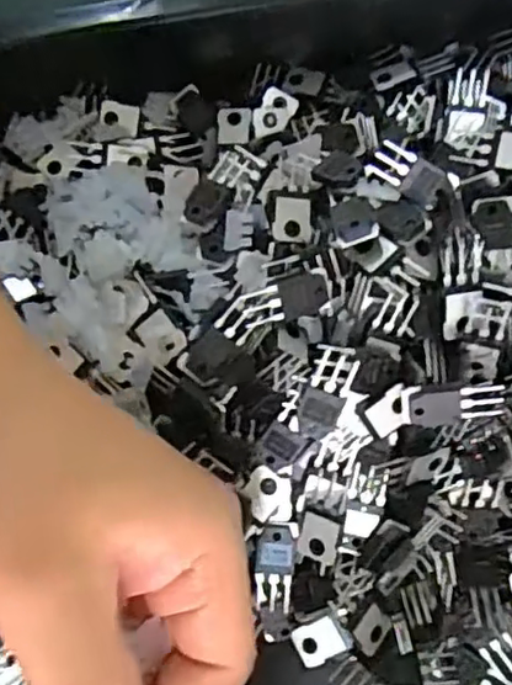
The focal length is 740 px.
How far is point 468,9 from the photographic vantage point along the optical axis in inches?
12.91

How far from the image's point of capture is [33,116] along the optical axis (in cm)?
33.3

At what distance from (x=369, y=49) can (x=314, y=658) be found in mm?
262

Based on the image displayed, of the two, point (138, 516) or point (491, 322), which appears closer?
point (138, 516)

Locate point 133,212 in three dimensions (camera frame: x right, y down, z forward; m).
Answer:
(-0.051, -0.054, 0.311)

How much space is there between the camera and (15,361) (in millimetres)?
208

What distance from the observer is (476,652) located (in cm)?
29.5

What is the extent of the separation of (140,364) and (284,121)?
0.445ft

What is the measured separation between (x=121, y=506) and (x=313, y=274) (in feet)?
0.40

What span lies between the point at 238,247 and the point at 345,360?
6.3 cm

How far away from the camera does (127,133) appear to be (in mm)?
337

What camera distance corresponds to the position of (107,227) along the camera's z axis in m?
0.31

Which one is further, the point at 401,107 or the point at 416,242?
the point at 401,107

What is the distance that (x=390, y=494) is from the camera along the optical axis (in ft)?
0.92

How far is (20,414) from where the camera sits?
197 mm

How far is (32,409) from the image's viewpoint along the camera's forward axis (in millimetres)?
200

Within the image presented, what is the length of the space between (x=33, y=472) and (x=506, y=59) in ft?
0.94

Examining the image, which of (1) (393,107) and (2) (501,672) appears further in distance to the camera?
(1) (393,107)

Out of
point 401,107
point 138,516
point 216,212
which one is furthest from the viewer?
point 401,107

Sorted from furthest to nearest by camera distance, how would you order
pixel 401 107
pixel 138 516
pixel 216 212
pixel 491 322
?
pixel 401 107 > pixel 216 212 > pixel 491 322 > pixel 138 516

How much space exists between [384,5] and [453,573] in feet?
0.79

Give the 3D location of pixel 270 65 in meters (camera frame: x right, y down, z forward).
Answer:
(0.006, -0.125, 0.340)

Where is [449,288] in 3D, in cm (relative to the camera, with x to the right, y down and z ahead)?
(7.0, -1.9, 27.0)
